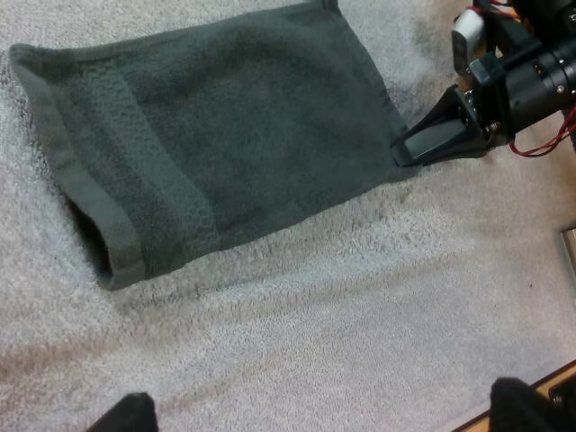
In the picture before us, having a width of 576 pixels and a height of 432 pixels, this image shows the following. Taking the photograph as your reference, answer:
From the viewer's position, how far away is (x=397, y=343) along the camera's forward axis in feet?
1.35

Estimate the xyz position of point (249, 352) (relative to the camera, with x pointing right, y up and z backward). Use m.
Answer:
(-0.032, -0.080, -0.349)

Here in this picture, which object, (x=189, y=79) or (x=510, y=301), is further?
(x=510, y=301)

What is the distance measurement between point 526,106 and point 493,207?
0.12 m

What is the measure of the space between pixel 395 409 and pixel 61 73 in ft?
1.02

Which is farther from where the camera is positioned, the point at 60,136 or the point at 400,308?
the point at 400,308

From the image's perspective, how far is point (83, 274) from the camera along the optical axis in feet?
1.01

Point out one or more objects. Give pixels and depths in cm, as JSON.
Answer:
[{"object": "towel", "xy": [216, 136], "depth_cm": 35.7}]

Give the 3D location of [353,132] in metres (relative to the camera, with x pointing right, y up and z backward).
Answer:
(0.040, 0.071, -0.416)

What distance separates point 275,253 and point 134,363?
11.4cm

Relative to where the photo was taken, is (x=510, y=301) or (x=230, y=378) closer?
(x=230, y=378)

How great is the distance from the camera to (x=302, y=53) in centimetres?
39.9

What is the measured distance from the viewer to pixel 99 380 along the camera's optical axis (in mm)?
301

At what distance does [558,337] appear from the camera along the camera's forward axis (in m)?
0.51

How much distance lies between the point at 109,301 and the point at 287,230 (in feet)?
0.41

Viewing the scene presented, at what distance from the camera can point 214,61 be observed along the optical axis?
0.36m

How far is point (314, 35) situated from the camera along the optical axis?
1.348ft

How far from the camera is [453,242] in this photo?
46.5cm
